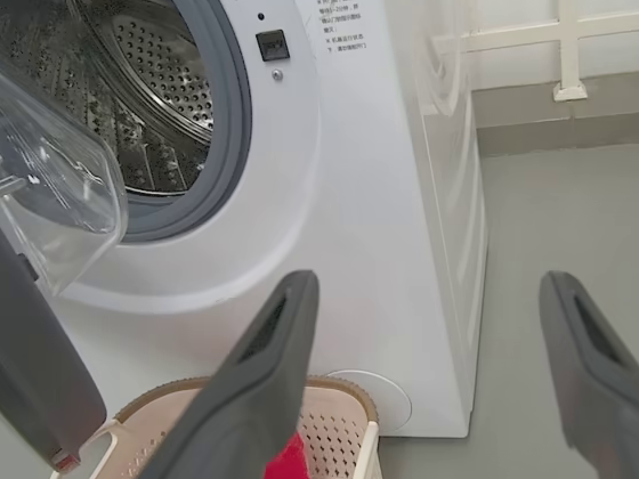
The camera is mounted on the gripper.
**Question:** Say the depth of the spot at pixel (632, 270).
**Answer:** 764 mm

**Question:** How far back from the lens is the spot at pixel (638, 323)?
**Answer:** 683 mm

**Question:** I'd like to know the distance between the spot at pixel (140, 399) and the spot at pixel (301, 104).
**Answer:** 363 mm

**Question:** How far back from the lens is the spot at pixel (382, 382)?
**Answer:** 570 mm

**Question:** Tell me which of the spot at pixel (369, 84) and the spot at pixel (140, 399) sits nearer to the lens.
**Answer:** the spot at pixel (369, 84)

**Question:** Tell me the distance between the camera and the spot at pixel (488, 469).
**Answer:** 578 mm

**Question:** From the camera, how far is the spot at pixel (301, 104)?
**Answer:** 443 mm

